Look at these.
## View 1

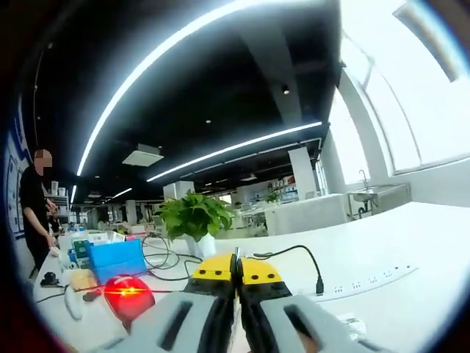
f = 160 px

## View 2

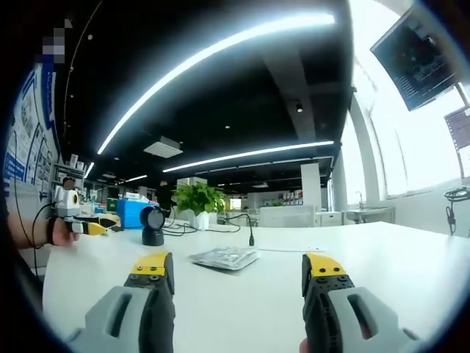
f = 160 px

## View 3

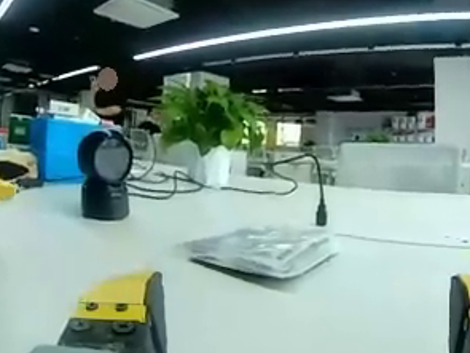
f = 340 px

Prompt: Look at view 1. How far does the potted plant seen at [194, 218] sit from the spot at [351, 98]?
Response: The distance is about 2.53 m.

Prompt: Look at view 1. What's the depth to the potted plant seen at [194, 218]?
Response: Maybe 0.61 m.

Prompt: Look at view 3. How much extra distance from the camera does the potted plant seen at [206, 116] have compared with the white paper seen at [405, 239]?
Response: About 0.51 m.

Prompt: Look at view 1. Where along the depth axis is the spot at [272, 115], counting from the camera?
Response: I'd say 3.13 m.

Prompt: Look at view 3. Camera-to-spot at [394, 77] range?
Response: 4.75 m, roughly.

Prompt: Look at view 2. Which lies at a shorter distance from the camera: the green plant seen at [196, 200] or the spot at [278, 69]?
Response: the green plant seen at [196, 200]

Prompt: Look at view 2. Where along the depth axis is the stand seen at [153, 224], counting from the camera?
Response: The depth is 0.44 m.

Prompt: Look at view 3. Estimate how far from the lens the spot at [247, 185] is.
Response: It's roughly 1.04 m from the lens.

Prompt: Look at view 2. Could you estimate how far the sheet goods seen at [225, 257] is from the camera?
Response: Close to 0.32 m.

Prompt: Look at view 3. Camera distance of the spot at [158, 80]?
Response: Estimated at 5.89 m.

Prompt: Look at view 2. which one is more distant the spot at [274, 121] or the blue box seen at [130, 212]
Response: The spot at [274, 121] is more distant.

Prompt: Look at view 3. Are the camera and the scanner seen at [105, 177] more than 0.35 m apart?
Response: Yes

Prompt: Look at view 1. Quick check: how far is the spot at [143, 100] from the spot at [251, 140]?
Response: Around 2.75 m.

